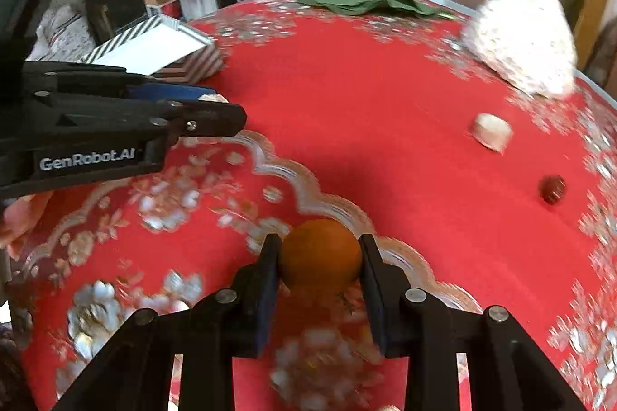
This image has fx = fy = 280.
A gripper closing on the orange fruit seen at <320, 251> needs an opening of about 3.2 centimeters.
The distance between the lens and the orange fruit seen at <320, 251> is 10.1 centimeters.
